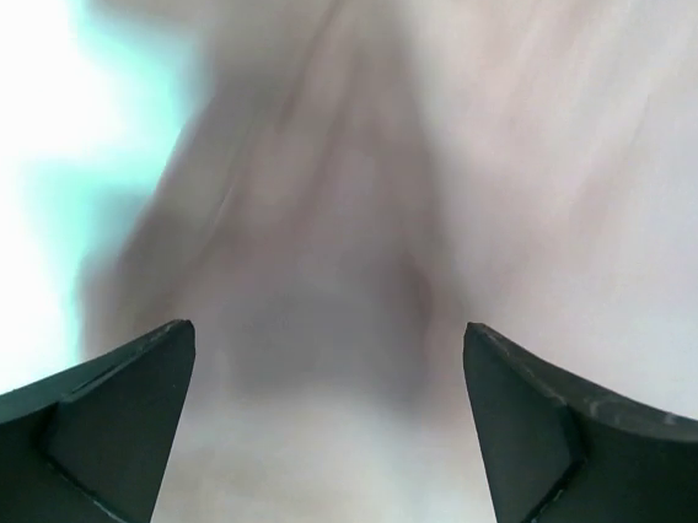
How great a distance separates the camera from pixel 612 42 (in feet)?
0.508

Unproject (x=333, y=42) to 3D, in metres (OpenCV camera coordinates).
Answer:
(-0.005, -0.068, 0.151)

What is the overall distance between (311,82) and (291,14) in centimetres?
2.0

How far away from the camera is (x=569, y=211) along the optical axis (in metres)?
0.177

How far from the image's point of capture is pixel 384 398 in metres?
0.208

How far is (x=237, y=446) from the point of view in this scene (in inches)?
8.53

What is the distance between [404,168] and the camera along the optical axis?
0.168 m

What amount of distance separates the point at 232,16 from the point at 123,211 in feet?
0.247

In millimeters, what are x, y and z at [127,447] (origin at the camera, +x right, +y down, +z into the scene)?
(-49, 41, 104)

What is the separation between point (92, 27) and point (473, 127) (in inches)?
4.85

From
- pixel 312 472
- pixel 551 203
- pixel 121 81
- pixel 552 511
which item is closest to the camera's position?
pixel 552 511

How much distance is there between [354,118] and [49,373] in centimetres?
16.1

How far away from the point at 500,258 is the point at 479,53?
2.87 inches

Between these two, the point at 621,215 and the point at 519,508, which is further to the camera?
the point at 621,215

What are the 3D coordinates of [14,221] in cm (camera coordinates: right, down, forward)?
(-11.9, -1.4, 16.9)

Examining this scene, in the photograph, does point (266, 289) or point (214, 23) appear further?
point (266, 289)

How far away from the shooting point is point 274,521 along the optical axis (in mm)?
238

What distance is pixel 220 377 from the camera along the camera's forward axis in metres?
0.200

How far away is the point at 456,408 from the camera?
0.212m

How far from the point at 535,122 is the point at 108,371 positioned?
14.8 cm

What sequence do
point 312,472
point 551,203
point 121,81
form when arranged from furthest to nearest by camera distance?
point 312,472 → point 551,203 → point 121,81

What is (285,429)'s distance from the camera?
21.3 centimetres
